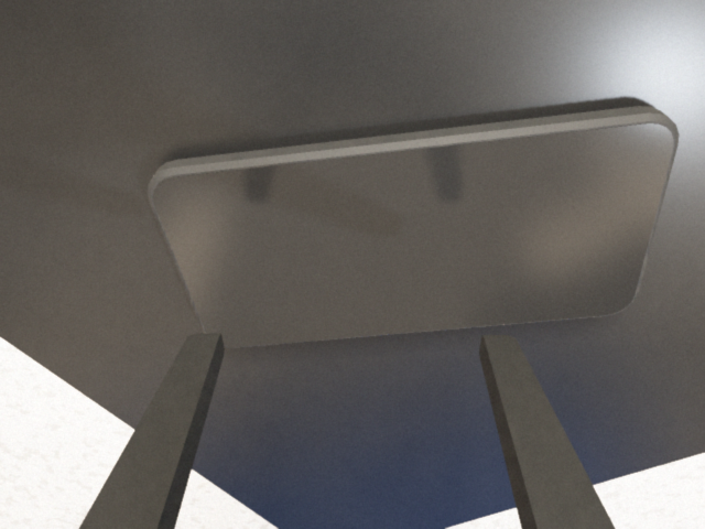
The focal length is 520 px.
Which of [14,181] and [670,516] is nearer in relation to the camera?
[14,181]

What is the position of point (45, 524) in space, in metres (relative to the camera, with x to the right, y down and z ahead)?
(-0.158, 0.134, 0.267)

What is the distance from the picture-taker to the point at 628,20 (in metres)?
0.122

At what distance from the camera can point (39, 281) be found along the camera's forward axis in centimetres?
17.0

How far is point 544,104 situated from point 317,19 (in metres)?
0.061

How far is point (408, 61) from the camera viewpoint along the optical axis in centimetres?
12.7

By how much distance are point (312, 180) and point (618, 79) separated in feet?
0.267

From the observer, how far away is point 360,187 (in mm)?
139

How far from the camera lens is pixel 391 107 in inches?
5.29

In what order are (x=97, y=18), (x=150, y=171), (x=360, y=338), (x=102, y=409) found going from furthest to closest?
(x=102, y=409) > (x=360, y=338) > (x=150, y=171) > (x=97, y=18)

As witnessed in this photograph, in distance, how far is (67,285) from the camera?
17.1 centimetres

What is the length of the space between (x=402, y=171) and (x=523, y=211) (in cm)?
3.6

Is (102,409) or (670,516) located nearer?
(102,409)

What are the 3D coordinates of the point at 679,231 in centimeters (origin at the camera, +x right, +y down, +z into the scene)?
(9.9, -1.0, 15.7)

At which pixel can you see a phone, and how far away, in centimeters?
[419, 227], 14.7 centimeters

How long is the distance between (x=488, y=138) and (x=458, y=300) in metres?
0.054

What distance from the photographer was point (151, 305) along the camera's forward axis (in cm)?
17.6

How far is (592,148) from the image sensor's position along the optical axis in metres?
0.132
